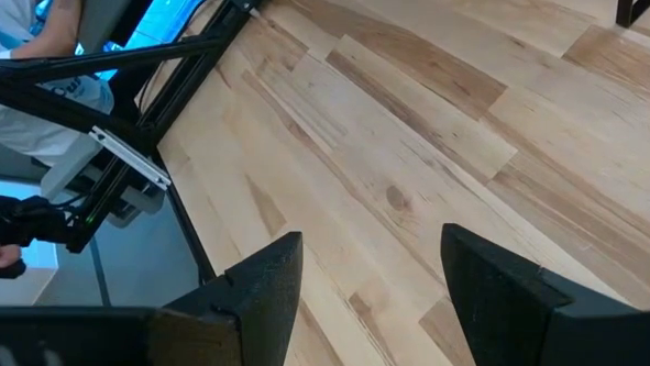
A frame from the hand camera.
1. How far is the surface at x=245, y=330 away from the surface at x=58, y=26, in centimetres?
115.4 cm.
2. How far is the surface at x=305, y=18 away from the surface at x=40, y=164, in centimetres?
117.0 cm.
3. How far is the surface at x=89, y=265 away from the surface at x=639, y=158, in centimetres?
288.1 cm.
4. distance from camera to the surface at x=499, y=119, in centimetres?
33.4 cm.
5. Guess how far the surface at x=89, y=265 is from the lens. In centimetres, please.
242.4 cm.
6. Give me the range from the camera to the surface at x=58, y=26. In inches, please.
35.8 in.
